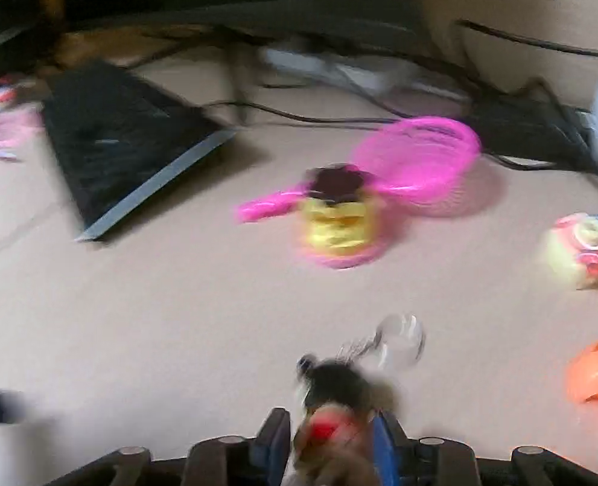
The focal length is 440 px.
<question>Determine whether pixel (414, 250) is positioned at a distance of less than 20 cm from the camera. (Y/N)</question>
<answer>N</answer>
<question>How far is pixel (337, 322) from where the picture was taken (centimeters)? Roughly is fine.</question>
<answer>23 cm</answer>
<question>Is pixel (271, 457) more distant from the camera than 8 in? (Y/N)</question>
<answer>N</answer>
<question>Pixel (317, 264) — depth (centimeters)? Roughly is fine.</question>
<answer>27 cm</answer>
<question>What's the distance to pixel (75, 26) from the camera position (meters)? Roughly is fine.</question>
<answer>0.64 m</answer>
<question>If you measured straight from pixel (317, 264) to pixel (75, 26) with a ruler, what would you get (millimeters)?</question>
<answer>675 mm</answer>
